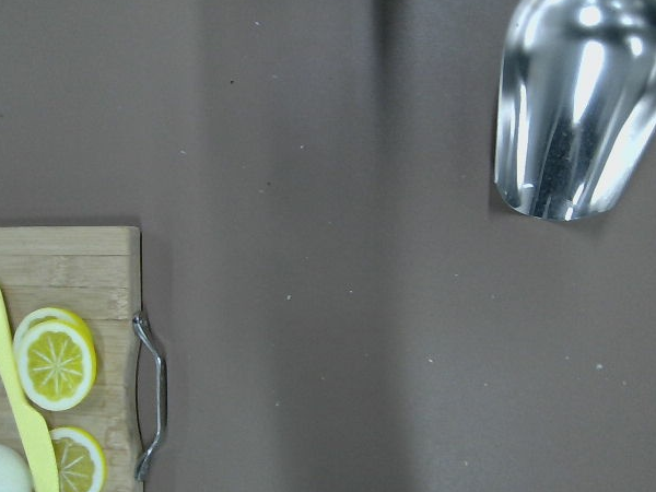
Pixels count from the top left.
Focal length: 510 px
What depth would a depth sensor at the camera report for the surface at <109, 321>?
0.35 meters
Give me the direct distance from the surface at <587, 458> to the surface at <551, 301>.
0.10 meters
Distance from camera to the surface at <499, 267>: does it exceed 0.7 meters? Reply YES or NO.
NO
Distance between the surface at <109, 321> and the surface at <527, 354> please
0.28 meters
